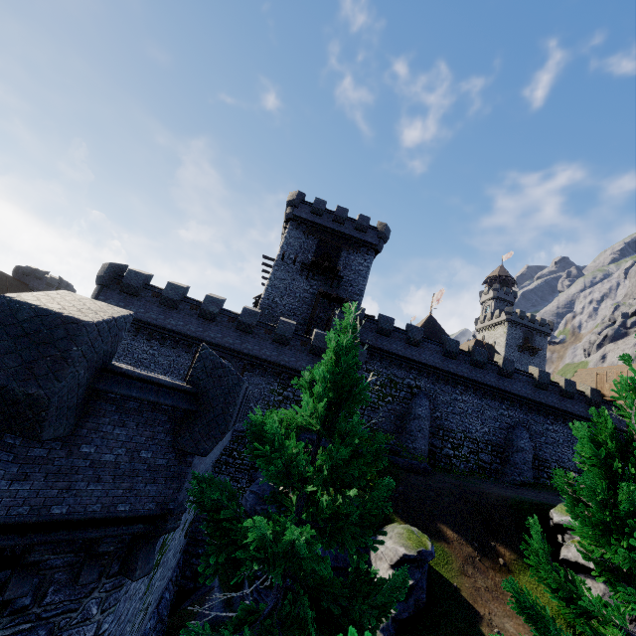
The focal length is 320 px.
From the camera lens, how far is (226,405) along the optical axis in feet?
23.4

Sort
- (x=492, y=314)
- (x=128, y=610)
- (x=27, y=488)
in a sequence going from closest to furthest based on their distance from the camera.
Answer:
(x=27, y=488), (x=128, y=610), (x=492, y=314)

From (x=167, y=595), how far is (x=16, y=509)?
1671 centimetres

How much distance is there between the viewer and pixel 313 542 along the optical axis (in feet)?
16.4

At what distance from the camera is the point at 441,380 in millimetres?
30531

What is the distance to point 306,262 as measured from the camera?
106ft

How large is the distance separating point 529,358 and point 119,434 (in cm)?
7760

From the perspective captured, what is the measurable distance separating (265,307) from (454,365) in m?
19.1

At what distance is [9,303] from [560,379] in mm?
40733

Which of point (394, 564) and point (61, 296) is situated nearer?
point (61, 296)

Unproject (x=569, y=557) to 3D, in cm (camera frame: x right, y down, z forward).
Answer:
(1087, 1036, 1373)

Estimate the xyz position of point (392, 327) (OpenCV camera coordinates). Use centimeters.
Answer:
(695, 89, 2986)

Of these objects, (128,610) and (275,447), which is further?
(128,610)

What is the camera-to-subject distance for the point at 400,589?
5535 mm

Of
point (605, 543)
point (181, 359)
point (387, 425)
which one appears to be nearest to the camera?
point (605, 543)

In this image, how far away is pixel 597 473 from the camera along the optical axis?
19.3ft

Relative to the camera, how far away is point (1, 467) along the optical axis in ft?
15.6

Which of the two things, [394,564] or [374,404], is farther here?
[374,404]

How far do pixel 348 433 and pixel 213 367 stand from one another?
336 cm

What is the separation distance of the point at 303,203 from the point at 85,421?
32.0 m

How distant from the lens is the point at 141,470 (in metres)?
6.28

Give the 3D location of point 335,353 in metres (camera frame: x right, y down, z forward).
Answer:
(0.41, 0.84, 7.56)

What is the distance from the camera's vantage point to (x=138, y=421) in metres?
6.19
